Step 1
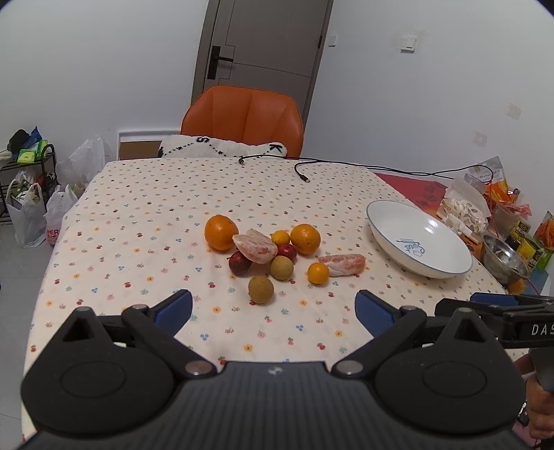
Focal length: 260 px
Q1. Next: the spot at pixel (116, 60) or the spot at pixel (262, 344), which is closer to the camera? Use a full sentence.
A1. Between the spot at pixel (116, 60) and the spot at pixel (262, 344), the one that comes first in depth is the spot at pixel (262, 344).

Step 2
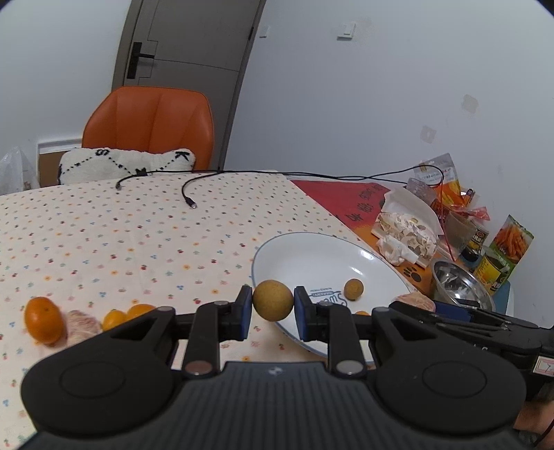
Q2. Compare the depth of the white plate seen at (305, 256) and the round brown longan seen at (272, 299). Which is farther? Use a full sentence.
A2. Looking at the white plate seen at (305, 256) and the round brown longan seen at (272, 299), the one further back is the white plate.

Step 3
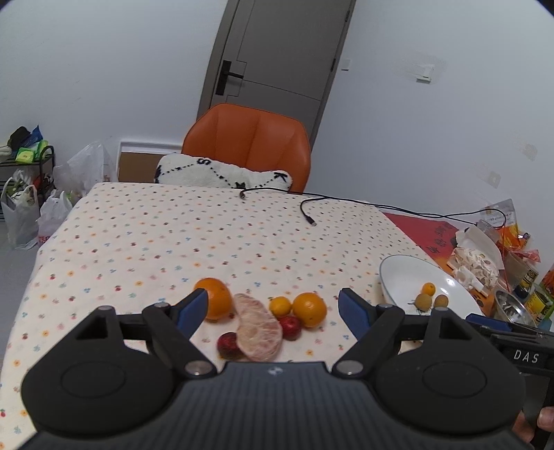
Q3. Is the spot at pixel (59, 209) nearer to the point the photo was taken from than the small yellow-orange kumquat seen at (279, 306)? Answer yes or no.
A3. no

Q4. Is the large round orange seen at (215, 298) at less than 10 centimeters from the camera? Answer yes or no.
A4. no

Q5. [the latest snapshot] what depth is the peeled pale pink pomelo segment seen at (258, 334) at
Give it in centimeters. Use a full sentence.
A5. The depth of the peeled pale pink pomelo segment seen at (258, 334) is 21.4 centimeters.

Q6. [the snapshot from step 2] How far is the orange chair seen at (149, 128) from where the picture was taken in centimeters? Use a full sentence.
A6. Measured from the camera, the orange chair seen at (149, 128) is 77.6 centimeters away.

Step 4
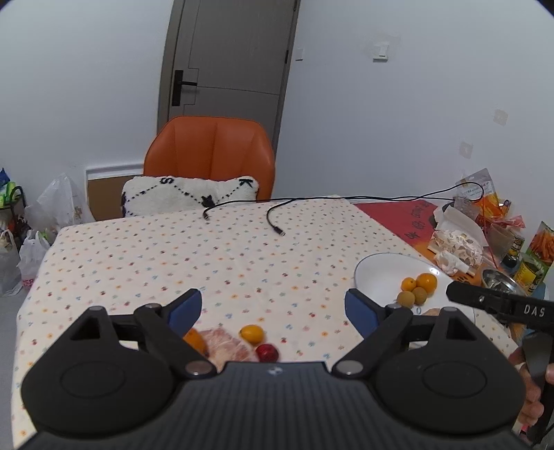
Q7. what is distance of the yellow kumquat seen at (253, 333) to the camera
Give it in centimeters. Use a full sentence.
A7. The depth of the yellow kumquat seen at (253, 333) is 25.4 centimeters.

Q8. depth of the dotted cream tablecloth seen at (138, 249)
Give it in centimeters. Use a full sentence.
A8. The dotted cream tablecloth seen at (138, 249) appears at a camera distance of 37.6 centimeters.

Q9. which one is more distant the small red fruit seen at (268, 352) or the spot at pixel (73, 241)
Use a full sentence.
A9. In this photo, of the small red fruit seen at (268, 352) and the spot at pixel (73, 241), the more distant one is the spot at pixel (73, 241).

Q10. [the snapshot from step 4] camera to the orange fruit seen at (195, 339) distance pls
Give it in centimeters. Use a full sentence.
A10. The camera is separated from the orange fruit seen at (195, 339) by 22.5 centimeters.

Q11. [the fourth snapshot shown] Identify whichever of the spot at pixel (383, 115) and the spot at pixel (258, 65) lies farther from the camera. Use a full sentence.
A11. Between the spot at pixel (383, 115) and the spot at pixel (258, 65), the one lying at greater depth is the spot at pixel (258, 65).

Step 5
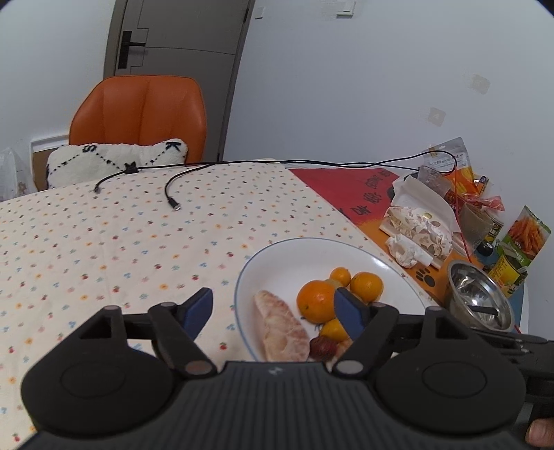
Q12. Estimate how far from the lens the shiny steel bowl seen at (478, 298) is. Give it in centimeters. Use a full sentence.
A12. Looking through the camera, the shiny steel bowl seen at (478, 298) is about 30.3 centimeters away.

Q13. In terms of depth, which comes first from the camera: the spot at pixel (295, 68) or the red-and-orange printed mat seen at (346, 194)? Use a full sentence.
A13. The spot at pixel (295, 68) and the red-and-orange printed mat seen at (346, 194) differ in depth, and the closer of them is the red-and-orange printed mat seen at (346, 194).

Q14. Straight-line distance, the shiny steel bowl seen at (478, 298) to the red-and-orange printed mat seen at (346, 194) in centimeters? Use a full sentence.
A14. The vector from the shiny steel bowl seen at (478, 298) to the red-and-orange printed mat seen at (346, 194) has a length of 34.7 centimeters.

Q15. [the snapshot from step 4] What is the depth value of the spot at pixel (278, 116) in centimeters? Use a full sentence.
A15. The range from the camera to the spot at pixel (278, 116) is 176.6 centimeters.

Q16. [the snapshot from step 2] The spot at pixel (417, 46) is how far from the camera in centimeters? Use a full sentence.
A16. The photo places the spot at pixel (417, 46) at a depth of 66.7 centimeters.

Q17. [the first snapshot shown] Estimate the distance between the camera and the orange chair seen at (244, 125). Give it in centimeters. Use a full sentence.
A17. Looking through the camera, the orange chair seen at (244, 125) is about 97.7 centimeters away.

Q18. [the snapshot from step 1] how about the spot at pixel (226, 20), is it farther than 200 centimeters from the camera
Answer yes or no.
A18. no

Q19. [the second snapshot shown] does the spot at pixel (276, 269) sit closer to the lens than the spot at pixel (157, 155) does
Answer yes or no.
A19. yes

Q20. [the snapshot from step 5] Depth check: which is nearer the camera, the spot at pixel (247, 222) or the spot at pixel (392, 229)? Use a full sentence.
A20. Between the spot at pixel (247, 222) and the spot at pixel (392, 229), the one more in the foreground is the spot at pixel (247, 222).

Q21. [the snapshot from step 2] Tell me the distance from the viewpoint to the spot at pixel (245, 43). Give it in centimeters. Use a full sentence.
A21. Measured from the camera, the spot at pixel (245, 43) is 142.2 centimeters away.

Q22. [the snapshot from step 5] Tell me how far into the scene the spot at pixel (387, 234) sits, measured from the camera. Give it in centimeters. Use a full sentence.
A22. The camera sees the spot at pixel (387, 234) at a depth of 44.2 centimeters.

